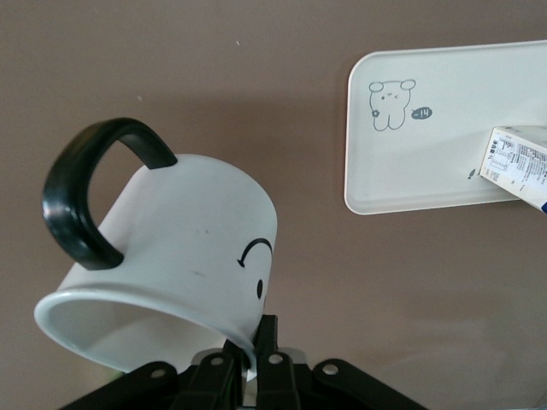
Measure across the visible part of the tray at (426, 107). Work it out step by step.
True size ≈ 22.6 cm
Opposite edges: (440, 49), (451, 206)
Apparent size = √((451 − 440)² + (206 − 49)²) = 157 px
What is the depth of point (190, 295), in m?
0.12
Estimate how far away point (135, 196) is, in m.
0.14
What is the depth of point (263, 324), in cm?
14.7
